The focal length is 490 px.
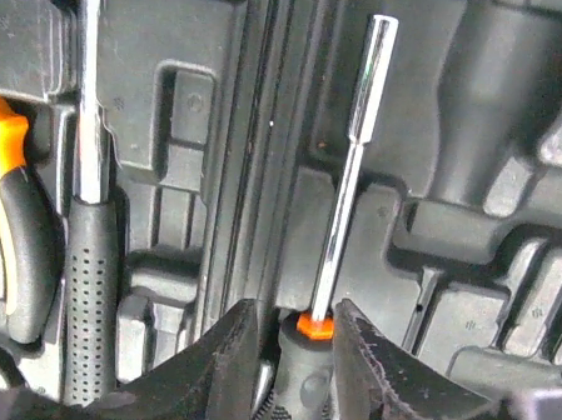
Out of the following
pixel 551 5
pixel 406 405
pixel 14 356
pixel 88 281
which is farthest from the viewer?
pixel 14 356

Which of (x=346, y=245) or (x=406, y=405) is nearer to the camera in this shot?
(x=406, y=405)

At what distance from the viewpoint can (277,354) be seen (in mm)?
172

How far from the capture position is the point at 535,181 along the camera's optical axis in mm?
144

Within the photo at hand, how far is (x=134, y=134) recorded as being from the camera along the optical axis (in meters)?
0.148

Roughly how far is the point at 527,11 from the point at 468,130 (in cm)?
3.4

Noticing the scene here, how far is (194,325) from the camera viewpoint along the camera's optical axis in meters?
0.171

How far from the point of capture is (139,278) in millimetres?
171

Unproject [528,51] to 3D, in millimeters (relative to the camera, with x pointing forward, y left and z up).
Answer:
(133, -67, 43)

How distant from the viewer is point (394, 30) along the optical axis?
0.452 feet

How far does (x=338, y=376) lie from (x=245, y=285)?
52 mm

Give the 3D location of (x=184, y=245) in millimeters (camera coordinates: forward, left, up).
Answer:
(169, 33, -12)

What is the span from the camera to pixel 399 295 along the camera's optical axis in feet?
0.528

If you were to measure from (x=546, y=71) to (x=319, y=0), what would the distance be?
0.065m

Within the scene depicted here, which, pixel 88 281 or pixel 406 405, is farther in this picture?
pixel 88 281

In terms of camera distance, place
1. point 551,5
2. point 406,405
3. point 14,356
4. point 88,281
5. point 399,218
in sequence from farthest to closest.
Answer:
point 14,356 → point 88,281 → point 399,218 → point 551,5 → point 406,405

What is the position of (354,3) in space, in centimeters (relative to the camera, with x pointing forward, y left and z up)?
(14.0, -2.1, 5.8)

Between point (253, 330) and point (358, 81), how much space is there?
7.6cm

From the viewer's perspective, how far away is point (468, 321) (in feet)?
0.518

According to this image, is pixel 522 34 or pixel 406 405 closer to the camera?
pixel 406 405

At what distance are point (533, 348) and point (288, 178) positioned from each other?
0.098 meters

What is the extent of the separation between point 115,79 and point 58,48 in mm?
22

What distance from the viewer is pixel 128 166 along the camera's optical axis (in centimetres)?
15.2
